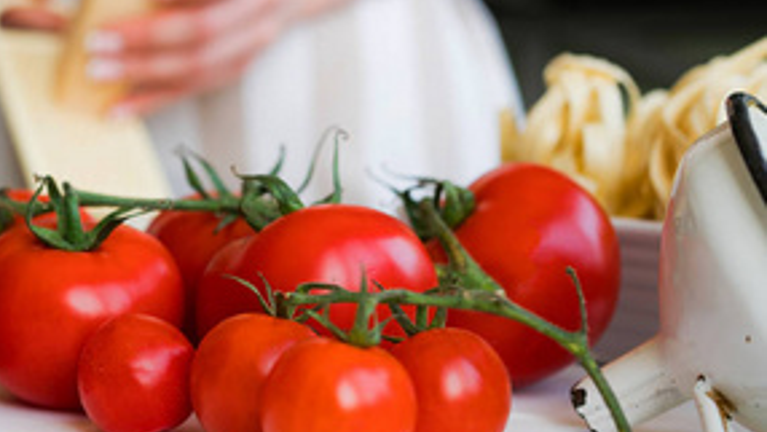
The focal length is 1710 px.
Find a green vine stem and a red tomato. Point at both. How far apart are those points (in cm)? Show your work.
Green vine stem: pixel (484, 307), depth ≈ 50.5 cm
Red tomato: pixel (320, 258), depth ≈ 53.8 cm
Difference in the image plane ≈ 4.7 cm
Depth difference = 53.8 - 50.5 = 3.3 cm
Total distance = √(difference in the image plane² + depth difference²) = √(4.7² + 3.3²) = 5.7 cm
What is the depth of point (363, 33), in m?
1.37
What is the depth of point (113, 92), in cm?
112.8
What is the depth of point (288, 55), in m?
1.36
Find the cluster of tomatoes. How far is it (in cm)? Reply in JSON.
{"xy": [221, 334], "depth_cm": 52.3}
